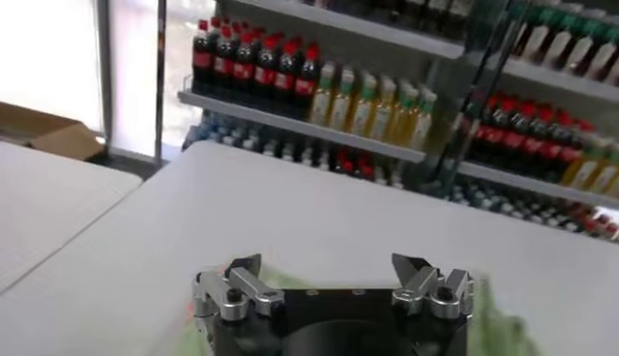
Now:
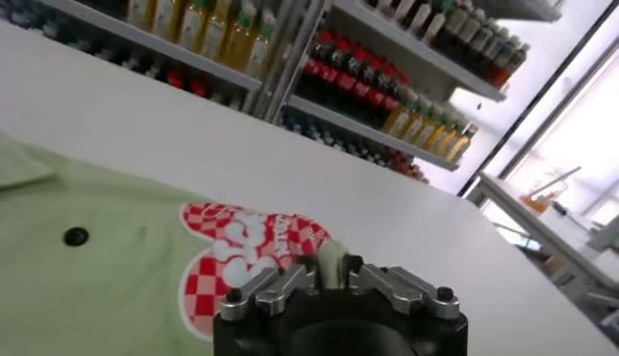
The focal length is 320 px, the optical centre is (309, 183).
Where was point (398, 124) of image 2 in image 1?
[583, 174]
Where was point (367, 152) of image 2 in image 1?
[538, 207]
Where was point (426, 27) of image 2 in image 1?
[608, 67]
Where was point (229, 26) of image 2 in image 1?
[394, 109]
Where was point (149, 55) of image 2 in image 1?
[319, 142]
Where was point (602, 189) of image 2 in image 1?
out of view
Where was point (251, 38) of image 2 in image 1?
[414, 115]
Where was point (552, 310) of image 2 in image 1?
out of view
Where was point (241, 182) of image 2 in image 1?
[506, 287]
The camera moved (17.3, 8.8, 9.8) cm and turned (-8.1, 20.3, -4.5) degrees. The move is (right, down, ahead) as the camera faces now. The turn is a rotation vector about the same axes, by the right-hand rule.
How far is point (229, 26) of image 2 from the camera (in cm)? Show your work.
Same point in image 1: (394, 109)
Lens distortion: small
Without the rotation = (394, 109) rotated by (8.1, -20.3, 4.5) degrees = (287, 65)
Disparity in x = 287 − 229 = 58 px
Pixels from centre = 287 − 309 = -22 px
Depth = (focal length × move right − pixels from centre × move ahead) / disparity = (320 × 17.3 − (-22) × 9.8) / 58 = (5536 − (-215.6)) / 58 = 5751.6 / 58 = 99.2 cm
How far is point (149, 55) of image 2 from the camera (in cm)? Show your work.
Same point in image 1: (319, 142)
Lens distortion: small
Without the rotation = (319, 142) rotated by (8.1, -20.3, 4.5) degrees = (206, 87)
Disparity in x = 206 − 149 = 57 px
Pixels from centre = 206 − 309 = -103 px
Depth = (focal length × move right − pixels from centre × move ahead) / disparity = (320 × 17.3 − (-103) × 9.8) / 57 = (5536 − (-1009.4)) / 57 = 6545.4 / 57 = 114.8 cm
